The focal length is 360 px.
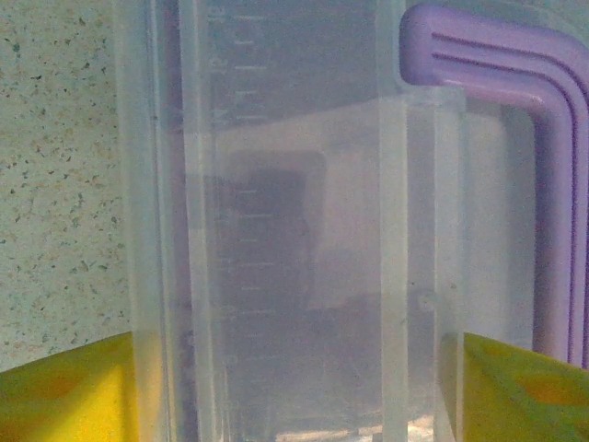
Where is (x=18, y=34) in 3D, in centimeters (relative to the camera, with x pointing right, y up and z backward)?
(-13.6, 9.2, -17.6)

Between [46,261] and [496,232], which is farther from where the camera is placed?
[46,261]

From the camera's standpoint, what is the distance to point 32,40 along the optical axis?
17.7 centimetres

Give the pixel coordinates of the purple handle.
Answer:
[552,184]

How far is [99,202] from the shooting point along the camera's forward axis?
18.6cm

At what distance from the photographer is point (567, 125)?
0.104 metres

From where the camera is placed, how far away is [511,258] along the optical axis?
0.477ft

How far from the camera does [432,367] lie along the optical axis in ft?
0.218

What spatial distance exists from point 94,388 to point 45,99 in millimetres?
169

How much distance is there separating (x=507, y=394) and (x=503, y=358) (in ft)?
0.033

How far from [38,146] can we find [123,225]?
2.24 inches

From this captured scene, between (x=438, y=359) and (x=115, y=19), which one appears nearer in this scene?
(x=438, y=359)

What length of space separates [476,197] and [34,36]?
221mm

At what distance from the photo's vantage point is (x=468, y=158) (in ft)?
0.468

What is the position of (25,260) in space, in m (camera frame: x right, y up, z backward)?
(-0.138, -0.020, -0.182)

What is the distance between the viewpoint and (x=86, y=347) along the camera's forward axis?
3.09 inches

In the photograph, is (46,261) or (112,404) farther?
(46,261)

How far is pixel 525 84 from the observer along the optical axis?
0.098 m
